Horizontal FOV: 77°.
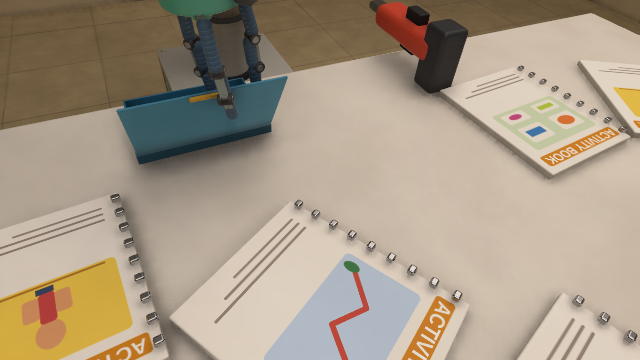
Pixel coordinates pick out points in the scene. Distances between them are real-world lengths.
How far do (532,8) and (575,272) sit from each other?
3.228 metres

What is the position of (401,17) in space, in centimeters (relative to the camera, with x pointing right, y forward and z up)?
(16.8, 82.9, 33.6)

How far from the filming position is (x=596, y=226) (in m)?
0.588

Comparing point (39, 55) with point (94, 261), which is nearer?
point (94, 261)

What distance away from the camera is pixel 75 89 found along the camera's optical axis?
79.67 inches

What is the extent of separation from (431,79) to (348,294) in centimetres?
49.1

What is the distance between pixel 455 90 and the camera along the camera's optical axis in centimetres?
80.2

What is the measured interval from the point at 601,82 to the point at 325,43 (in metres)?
1.869

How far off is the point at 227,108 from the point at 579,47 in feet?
3.077

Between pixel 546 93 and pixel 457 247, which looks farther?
pixel 546 93

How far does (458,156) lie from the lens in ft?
2.236

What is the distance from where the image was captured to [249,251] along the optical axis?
1.667 ft

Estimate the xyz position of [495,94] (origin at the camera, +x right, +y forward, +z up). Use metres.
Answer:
(0.349, 0.799, 0.170)

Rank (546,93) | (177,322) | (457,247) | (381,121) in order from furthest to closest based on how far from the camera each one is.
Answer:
(546,93)
(381,121)
(457,247)
(177,322)

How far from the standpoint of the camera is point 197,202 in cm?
57.9

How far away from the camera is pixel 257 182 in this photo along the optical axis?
61.3cm

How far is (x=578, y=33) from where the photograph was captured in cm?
105.8

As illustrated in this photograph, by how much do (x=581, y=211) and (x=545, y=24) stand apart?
704mm

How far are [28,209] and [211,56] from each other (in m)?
0.352

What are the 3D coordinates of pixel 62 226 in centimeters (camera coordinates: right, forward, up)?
(-33.2, 51.7, -6.0)

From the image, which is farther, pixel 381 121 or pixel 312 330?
pixel 381 121

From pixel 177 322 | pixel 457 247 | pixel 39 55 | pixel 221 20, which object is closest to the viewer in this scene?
pixel 177 322

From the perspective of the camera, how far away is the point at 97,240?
505 millimetres
